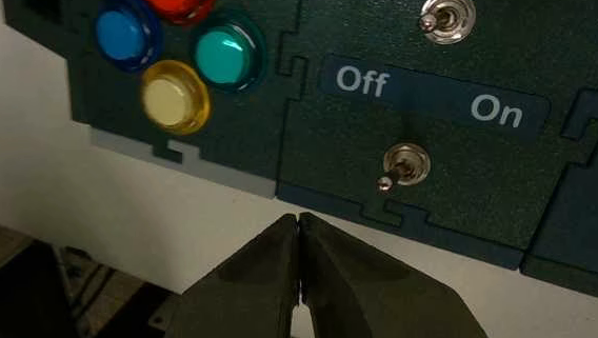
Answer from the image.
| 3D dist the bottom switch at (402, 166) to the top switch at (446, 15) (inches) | 2.2 |
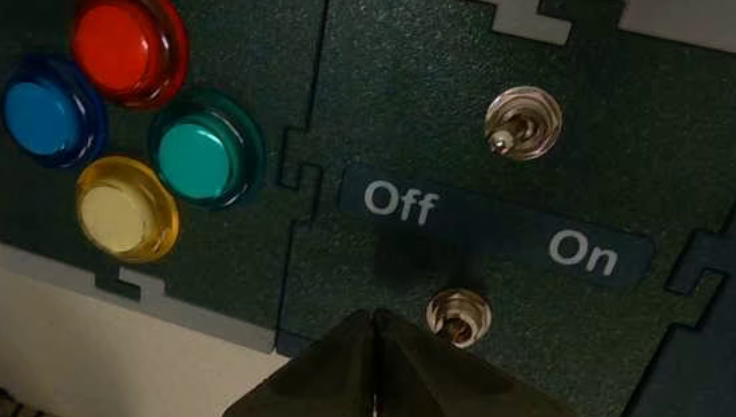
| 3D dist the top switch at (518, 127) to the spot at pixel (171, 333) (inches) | 8.8 |
